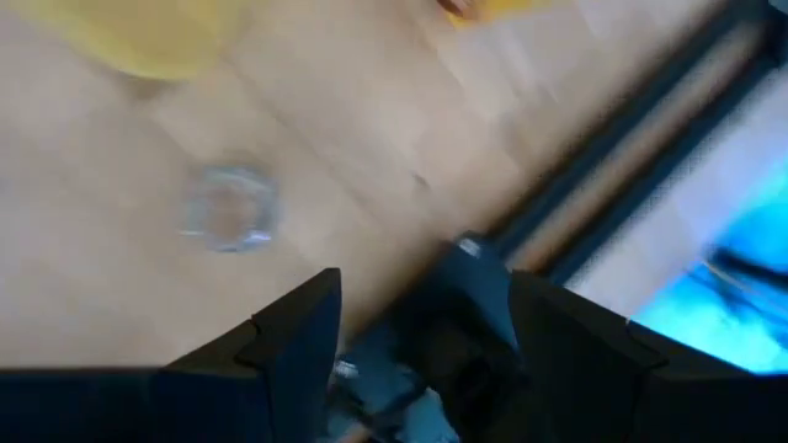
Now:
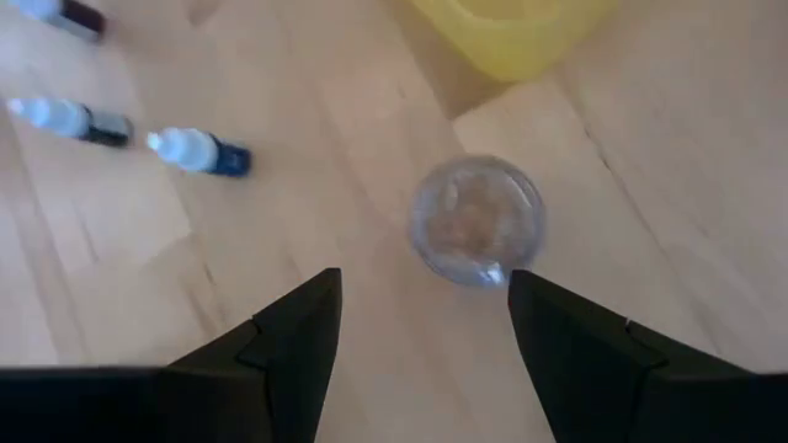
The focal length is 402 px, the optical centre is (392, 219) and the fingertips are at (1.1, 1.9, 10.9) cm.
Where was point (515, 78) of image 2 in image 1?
[184, 77]
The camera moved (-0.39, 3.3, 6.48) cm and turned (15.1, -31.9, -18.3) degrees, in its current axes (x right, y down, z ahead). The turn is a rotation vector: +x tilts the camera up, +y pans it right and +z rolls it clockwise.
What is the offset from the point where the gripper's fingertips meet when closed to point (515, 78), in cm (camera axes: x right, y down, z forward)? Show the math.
In image 1: (184, 77)
Lens distortion: small
Corrected for the turn = (184, 77) rotated by (-15.1, 31.9, 18.3) degrees = (457, 180)
Disparity in y = 180 − 78 = 102 px
Pixels from centre = 180 − 219 = -39 px
Depth = (focal length × move down − pixels from centre × move ahead) / disparity = (402 × 3.3 − (-39) × 6.48) / 102 = (1326.6 − (-252.72)) / 102 = 1579.32 / 102 = 15.5 cm
Right of the camera = (x − centre x) × depth / focal length = (515 − 392) × 15.5 / 402 = 4.7 cm
Down from the camera = (y − centre y) × depth / focal length = (78 − 219) × 15.5 / 402 = -5.4 cm
Offset = (right, down, depth) − fingertips = (4.7, -5.4, 15.5) − (1.1, 1.9, 10.9) = (3.6, -7.3, 4.6) cm
Would the fingertips close on that exact spot? no
